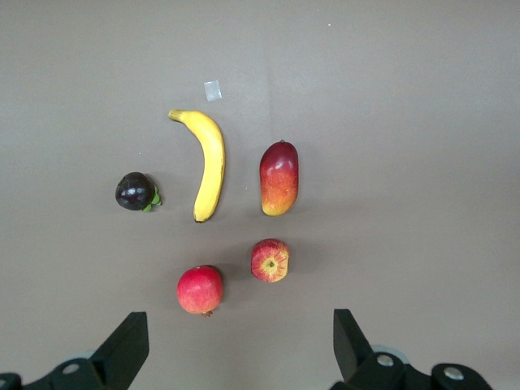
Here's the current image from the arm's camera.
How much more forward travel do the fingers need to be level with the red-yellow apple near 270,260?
13.4 inches from the fingertips.
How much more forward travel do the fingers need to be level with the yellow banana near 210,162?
13.7 inches from the fingertips.
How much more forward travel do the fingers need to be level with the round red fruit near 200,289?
13.3 inches from the fingertips.
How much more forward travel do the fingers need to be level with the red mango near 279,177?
13.0 inches from the fingertips.
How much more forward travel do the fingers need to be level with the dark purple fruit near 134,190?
13.0 inches from the fingertips.
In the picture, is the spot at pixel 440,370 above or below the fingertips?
In the picture, the spot at pixel 440,370 is below the fingertips.
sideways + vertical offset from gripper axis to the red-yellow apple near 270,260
It's 0.9 inches right and 2.7 inches down.
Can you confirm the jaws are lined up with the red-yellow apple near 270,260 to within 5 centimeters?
no
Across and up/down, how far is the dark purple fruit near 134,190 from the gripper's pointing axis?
Shift 7.5 inches left and 1.8 inches up.
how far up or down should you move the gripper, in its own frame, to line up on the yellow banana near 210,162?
The TCP, moving up or down in the tool frame to center on the yellow banana near 210,162, needs to go 3.5 inches up.
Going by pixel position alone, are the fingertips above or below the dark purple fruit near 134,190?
The fingertips appear below the dark purple fruit near 134,190 in the photo.
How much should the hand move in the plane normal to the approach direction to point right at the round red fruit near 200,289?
The gripper should go 3.6 inches left and 4.6 inches down.
